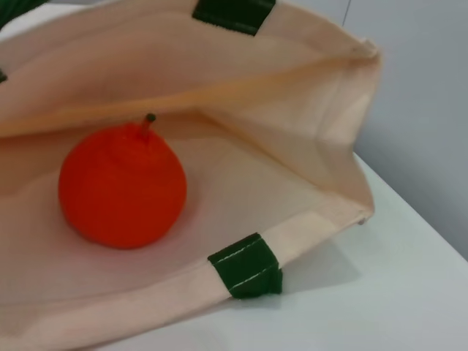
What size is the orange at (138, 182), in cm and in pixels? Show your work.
True size ≈ 8.2 cm
Edges: (61, 208), (181, 168)
Size in the image = √((181 - 61)² + (208 - 168)²) = 126 px
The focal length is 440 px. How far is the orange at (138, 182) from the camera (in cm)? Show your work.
Distance from the camera = focal length · true size / size in the image = 440 · 8.2 / 126 = 28.6 cm
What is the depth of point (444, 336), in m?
0.280
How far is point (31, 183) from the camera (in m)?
0.333
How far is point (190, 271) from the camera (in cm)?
28.8
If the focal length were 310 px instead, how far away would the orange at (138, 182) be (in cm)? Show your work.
Distance from the camera = focal length · true size / size in the image = 310 · 8.2 / 126 = 20.2 cm
